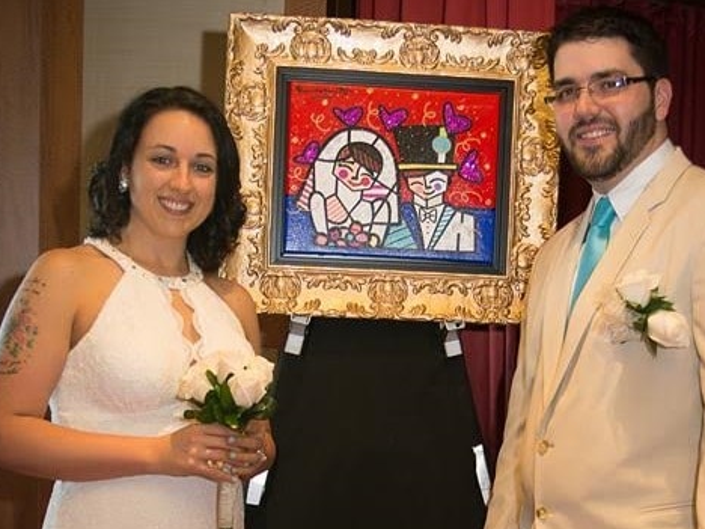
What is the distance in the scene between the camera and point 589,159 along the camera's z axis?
193cm

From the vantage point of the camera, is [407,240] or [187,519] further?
[407,240]

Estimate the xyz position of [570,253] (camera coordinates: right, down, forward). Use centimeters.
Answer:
(48, -2, 204)

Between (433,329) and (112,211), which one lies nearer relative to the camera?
(112,211)

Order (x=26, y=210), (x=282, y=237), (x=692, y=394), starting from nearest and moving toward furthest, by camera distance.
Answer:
(x=692, y=394) → (x=282, y=237) → (x=26, y=210)

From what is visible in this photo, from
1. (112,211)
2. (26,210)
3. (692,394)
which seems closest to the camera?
(692,394)

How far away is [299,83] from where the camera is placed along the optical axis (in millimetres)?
2535

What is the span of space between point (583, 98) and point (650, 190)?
0.24 metres

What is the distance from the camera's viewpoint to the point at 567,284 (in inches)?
78.0

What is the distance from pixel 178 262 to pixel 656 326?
111 cm

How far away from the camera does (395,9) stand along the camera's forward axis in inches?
120

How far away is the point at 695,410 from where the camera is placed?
177cm

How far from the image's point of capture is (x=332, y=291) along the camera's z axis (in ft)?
8.32

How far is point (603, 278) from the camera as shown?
73.2 inches

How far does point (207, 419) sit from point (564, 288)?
791 mm

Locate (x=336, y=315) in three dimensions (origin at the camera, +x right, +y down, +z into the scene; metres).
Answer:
(-0.04, 0.14, 2.53)

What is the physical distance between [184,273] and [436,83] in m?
0.87

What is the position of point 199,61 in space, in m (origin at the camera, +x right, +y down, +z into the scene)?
(-0.55, -0.73, 3.41)

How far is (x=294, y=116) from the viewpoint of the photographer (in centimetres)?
254

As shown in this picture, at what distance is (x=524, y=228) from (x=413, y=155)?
14.3 inches

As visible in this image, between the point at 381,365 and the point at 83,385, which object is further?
the point at 381,365

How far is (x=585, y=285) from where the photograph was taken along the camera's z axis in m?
1.91

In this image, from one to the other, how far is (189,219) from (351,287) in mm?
576
